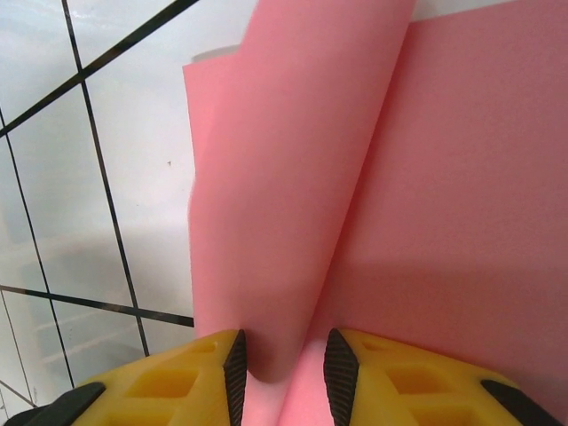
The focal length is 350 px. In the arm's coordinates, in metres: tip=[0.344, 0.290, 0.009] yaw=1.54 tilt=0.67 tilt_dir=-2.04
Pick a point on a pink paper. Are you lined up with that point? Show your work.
Pink paper: pixel (448, 265)
Going straight down, the gripper lands at: (294, 343)
Offset right in the image ≈ 0.036 m
Offset up in the image ≈ 0.028 m
Image right, in the arm's axes = (cos(yaw), sin(yaw)) = (cos(1.54), sin(1.54)) = (0.031, 1.000)
Image up, in the arm's axes = (-sin(yaw), cos(yaw)) = (-1.000, 0.031)
Move = offset right × image right + offset up × image up = 0.036 × (0.031, 1.000) + 0.028 × (-1.000, 0.031) = (-0.027, 0.037) m
Goal = tip + move = (0.344, 0.290) + (-0.027, 0.037) = (0.317, 0.327) m
Length of the move = √((-0.027)² + 0.037²) = 0.046 m
Lined up (within 0.02 m)? 0.046 ≥ 0.02, so no
